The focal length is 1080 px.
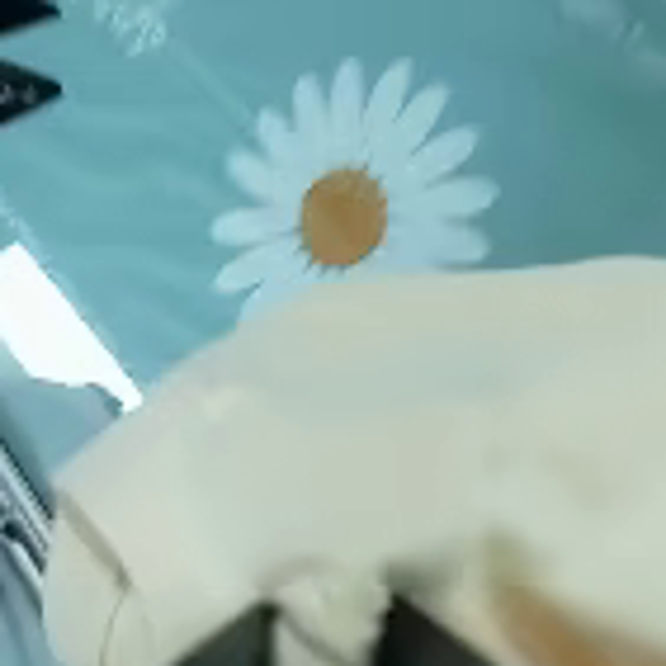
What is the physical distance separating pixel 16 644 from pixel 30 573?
36 mm

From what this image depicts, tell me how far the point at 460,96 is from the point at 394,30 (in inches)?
1.82

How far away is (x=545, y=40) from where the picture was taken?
1.301 feet

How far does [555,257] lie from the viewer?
1.259 feet

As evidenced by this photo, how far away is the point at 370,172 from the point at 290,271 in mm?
51

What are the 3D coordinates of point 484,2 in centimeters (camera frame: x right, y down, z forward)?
(5.6, -12.2, 41.2)

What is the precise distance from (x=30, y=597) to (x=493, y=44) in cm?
32.4

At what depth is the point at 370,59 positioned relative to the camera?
440mm

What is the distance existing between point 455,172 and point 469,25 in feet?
0.179

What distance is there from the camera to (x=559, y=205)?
385 millimetres

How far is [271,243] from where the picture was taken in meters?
0.447

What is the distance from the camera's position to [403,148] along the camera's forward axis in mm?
425

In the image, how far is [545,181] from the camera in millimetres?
389

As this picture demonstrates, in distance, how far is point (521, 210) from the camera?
0.393 metres

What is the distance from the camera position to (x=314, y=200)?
43.8 centimetres

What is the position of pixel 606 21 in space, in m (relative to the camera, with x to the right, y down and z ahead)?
(0.094, -0.107, 0.385)

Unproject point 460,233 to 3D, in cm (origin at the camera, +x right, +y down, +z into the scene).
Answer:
(4.7, -3.6, 40.2)

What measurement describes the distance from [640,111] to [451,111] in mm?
72
